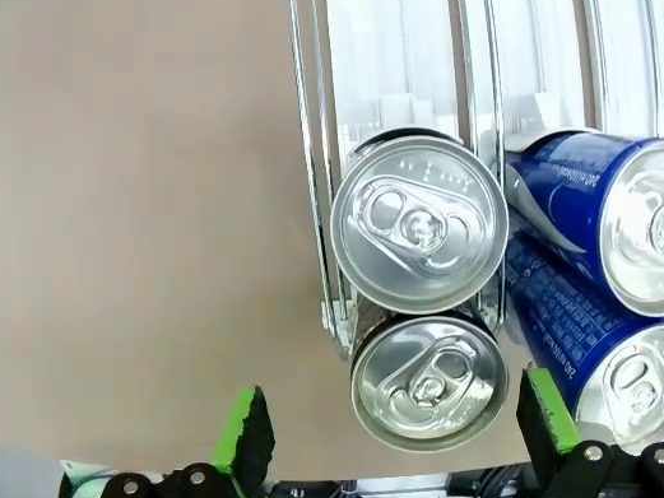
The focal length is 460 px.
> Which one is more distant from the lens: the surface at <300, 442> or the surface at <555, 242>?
The surface at <300, 442>
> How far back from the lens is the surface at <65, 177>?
270 millimeters
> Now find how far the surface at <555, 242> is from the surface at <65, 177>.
286 millimeters
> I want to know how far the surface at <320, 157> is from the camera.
252 millimeters
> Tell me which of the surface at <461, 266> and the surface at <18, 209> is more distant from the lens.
The surface at <18, 209>
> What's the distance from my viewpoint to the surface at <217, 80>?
247 millimeters
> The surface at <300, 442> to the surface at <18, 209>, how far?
262 millimeters
